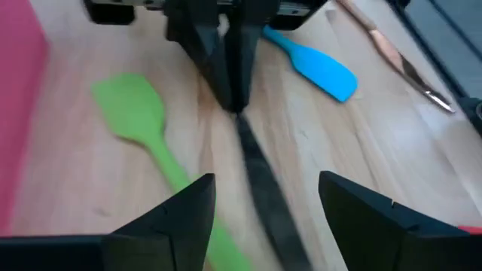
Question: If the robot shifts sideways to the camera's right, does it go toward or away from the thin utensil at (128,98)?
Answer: away from

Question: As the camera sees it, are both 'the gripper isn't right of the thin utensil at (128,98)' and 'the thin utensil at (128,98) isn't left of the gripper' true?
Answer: no

